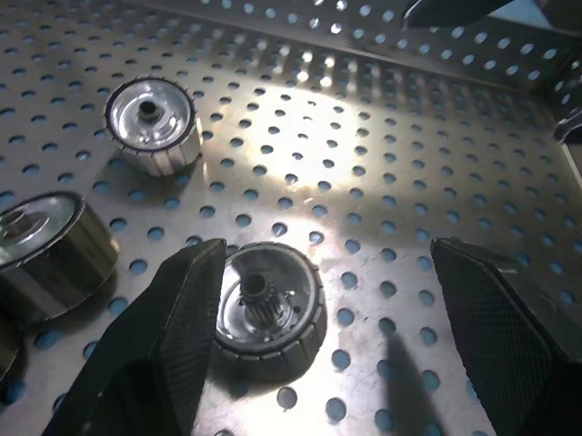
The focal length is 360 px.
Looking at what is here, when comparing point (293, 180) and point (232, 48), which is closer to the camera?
point (293, 180)

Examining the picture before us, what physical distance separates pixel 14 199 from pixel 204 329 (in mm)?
103

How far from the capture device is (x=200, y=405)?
100mm

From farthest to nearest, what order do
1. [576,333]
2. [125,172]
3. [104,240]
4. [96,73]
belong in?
[96,73], [125,172], [104,240], [576,333]

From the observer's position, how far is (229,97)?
188 millimetres

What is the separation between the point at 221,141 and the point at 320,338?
0.10m

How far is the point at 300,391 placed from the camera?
0.351 ft

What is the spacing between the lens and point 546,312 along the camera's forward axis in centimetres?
6.4

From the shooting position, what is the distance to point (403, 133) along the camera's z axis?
0.19m

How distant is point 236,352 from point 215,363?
0.01 meters

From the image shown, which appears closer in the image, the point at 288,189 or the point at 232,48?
the point at 288,189

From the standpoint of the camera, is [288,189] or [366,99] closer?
[288,189]

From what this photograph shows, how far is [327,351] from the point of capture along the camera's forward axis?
0.12m

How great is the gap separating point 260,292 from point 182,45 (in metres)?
0.18

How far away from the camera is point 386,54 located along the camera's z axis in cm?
23.2

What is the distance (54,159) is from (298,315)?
123mm

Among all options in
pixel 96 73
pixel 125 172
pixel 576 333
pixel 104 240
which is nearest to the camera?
pixel 576 333

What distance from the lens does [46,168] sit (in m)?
0.14

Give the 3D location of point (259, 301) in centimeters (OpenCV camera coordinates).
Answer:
(-0.8, 2.1, 9.2)

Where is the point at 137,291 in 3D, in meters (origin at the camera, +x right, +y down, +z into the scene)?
(-0.052, 0.025, 0.120)

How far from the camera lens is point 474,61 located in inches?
8.92

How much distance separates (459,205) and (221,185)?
0.11 m

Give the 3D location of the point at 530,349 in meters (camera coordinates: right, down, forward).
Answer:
(0.042, 0.023, 0.062)
